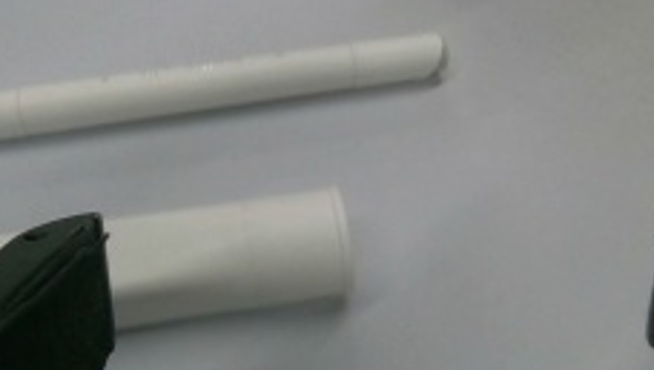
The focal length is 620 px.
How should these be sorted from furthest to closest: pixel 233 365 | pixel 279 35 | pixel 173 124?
pixel 279 35, pixel 173 124, pixel 233 365

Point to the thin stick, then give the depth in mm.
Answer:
[182,87], 166 mm

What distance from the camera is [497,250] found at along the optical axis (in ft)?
0.50

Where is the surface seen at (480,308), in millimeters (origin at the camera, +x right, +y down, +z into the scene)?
(36, 29, 145)

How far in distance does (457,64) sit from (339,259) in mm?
88

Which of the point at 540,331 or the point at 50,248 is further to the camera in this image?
the point at 540,331

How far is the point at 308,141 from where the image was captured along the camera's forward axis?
170 millimetres

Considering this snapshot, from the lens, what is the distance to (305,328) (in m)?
0.14

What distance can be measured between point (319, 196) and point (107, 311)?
0.185 feet

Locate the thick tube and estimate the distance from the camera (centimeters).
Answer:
(210, 256), 12.5 centimeters

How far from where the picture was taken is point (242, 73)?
6.64 inches

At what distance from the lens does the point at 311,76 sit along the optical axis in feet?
0.56

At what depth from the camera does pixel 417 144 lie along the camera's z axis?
0.562 ft

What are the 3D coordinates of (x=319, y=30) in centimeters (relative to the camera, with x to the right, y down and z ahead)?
(-0.2, -4.8, 19.5)

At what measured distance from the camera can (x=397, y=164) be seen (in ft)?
0.55

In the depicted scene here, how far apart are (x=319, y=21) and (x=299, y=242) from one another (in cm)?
9.4

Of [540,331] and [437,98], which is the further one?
[437,98]

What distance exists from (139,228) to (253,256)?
0.03m

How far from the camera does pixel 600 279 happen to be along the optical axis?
5.92 inches
